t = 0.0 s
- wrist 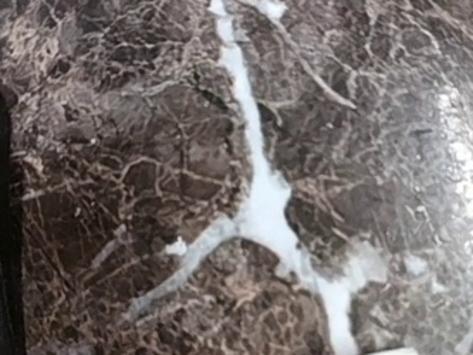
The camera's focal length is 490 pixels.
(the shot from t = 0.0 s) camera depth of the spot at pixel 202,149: 12.4 centimeters
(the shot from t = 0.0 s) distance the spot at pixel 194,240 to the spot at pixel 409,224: 5.2 centimeters
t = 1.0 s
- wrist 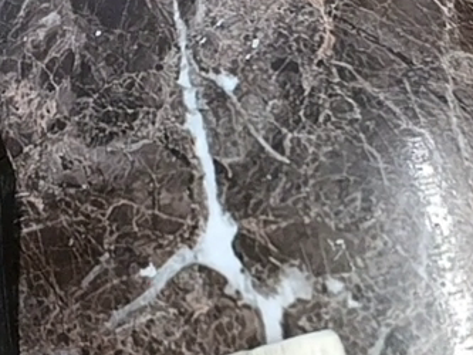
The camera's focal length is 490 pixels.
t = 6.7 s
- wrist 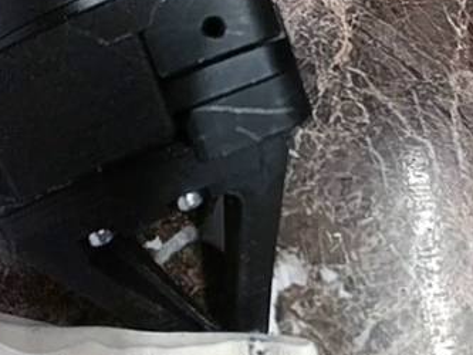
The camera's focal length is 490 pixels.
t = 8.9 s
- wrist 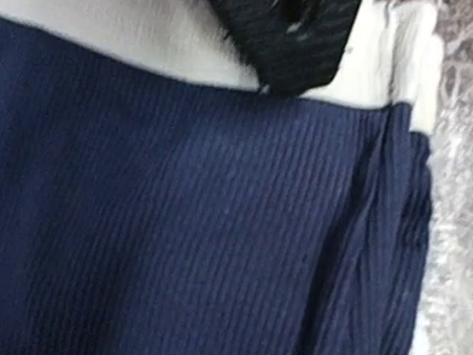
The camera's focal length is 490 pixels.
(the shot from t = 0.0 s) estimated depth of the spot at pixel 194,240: 11.9 centimeters
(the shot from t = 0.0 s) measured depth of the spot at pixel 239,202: 11.9 centimeters
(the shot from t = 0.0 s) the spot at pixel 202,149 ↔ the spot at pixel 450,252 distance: 6.6 centimeters
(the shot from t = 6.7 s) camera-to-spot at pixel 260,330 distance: 12.8 centimeters
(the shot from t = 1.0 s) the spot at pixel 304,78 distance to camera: 16.6 centimeters
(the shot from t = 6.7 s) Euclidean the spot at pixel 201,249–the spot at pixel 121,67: 9.0 centimeters
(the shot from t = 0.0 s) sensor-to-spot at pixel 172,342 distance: 11.3 centimeters
